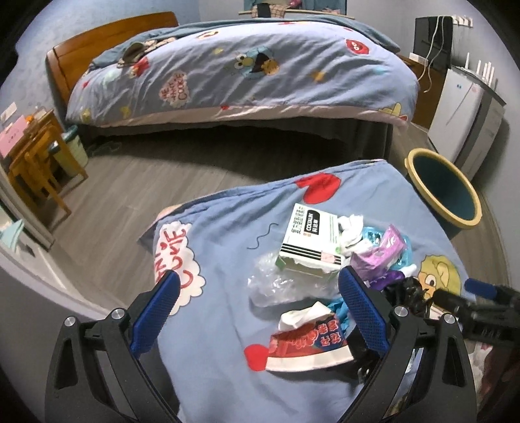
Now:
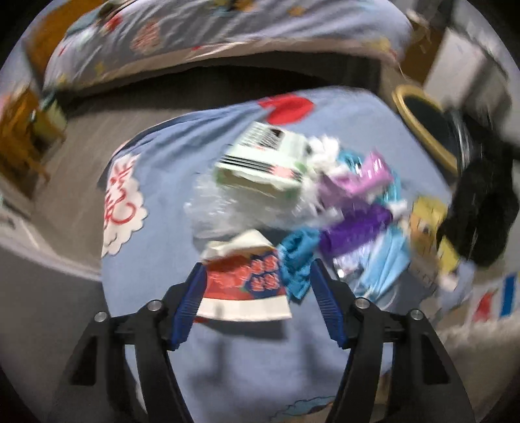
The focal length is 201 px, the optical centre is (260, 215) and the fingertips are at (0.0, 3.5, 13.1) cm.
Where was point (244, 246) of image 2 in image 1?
[313, 317]
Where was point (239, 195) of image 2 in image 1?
[294, 276]
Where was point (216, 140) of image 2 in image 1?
[262, 218]
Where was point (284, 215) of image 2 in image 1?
[327, 288]
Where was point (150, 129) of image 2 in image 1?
[198, 200]
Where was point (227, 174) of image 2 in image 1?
[287, 261]
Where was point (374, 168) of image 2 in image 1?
[391, 241]
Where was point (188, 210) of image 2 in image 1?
[250, 285]
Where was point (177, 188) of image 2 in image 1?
[231, 261]
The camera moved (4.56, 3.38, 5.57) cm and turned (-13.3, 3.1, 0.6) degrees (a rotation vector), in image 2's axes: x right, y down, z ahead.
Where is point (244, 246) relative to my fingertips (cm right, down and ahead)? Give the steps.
Same point in image 1: (313, 317)
Lens distortion: too large to triangulate
Estimated depth ≈ 16.0 cm
Right of the camera = (x − centre x) × depth ÷ focal length = (244 − 260) × 16.0 ÷ 201 = -1.3 cm
Down from the camera = (y − centre y) × depth ÷ focal length = (246 − 215) × 16.0 ÷ 201 = 2.5 cm
Offset = (right, down, depth) − fingertips = (-1.3, 2.5, 16.0) − (0.0, 3.5, 13.1) = (-1.3, -1.0, 2.9) cm
Between the fingers? no
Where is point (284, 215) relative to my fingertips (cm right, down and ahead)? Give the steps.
Same point in image 1: (327, 288)
Lens distortion: too large to triangulate
Estimated depth ≈ 17.2 cm
Right of the camera = (x − centre x) × depth ÷ focal length = (284 − 260) × 17.2 ÷ 201 = 2.1 cm
Down from the camera = (y − centre y) × depth ÷ focal length = (215 − 215) × 17.2 ÷ 201 = 0.0 cm
Offset = (right, down, depth) − fingertips = (2.1, 0.0, 17.2) − (0.0, 3.5, 13.1) = (2.1, -3.5, 4.1) cm
Between the fingers? no
